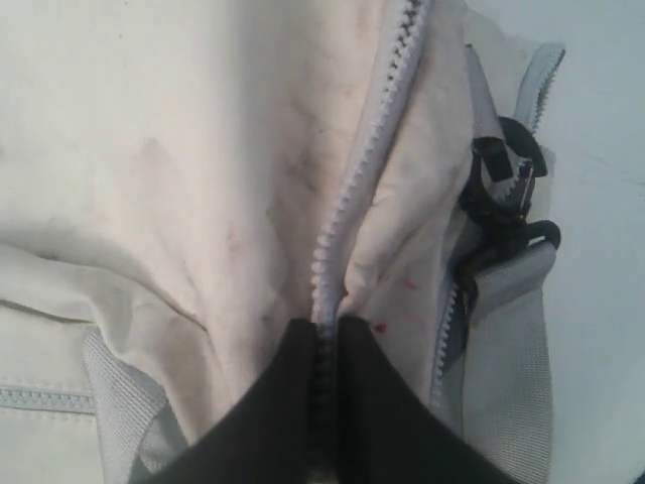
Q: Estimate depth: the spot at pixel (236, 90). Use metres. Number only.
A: 0.175
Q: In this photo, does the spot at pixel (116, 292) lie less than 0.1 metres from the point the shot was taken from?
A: No
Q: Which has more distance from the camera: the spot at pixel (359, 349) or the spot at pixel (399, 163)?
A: spot at pixel (399, 163)
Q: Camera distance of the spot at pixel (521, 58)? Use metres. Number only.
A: 0.350
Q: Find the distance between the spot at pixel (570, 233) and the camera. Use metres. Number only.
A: 0.338
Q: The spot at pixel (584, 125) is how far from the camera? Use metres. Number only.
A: 0.353
